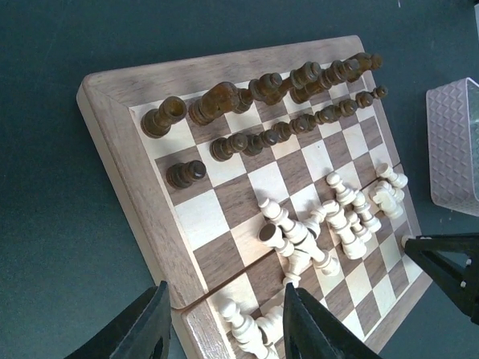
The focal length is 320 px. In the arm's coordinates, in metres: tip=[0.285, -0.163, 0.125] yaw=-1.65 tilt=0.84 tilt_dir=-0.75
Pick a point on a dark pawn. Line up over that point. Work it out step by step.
Dark pawn: pixel (181, 176)
Spot straight below the gripper: (119, 276)
Gap right in the picture ≈ 0.020 m
Gap up in the picture ≈ 0.057 m
Picture right, in the arm's axes = (cos(yaw), sin(yaw)) = (cos(-1.65), sin(-1.65)) = (-0.079, -0.997)
Picture up, in the arm's axes = (-sin(yaw), cos(yaw)) = (0.997, -0.079)
Move = gap right × picture right + gap up × picture up = 0.020 × (-0.079, -0.997) + 0.057 × (0.997, -0.079) = (0.055, -0.024) m
Goal = tip + move = (0.285, -0.163) + (0.055, -0.024) = (0.340, -0.187) m
Distance to move = √(0.055² + (-0.024)²) = 0.060 m
Lined up before moving (within 0.02 m)? 0.060 ≥ 0.02, so no
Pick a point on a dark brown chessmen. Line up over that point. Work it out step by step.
Dark brown chessmen: pixel (157, 120)
Spot straight below the gripper: (119, 276)
Gap right in the picture ≈ 0.003 m
Gap up in the picture ≈ 0.086 m
Picture right, in the arm's axes = (cos(yaw), sin(yaw)) = (cos(-1.65), sin(-1.65)) = (-0.079, -0.997)
Picture up, in the arm's axes = (-sin(yaw), cos(yaw)) = (0.997, -0.079)
Move = gap right × picture right + gap up × picture up = 0.003 × (-0.079, -0.997) + 0.086 × (0.997, -0.079) = (0.086, -0.010) m
Goal = tip + move = (0.285, -0.163) + (0.086, -0.010) = (0.371, -0.173) m
Distance to move = √(0.086² + (-0.010)²) = 0.087 m
Lined up before moving (within 0.02 m)? 0.087 ≥ 0.02, so no
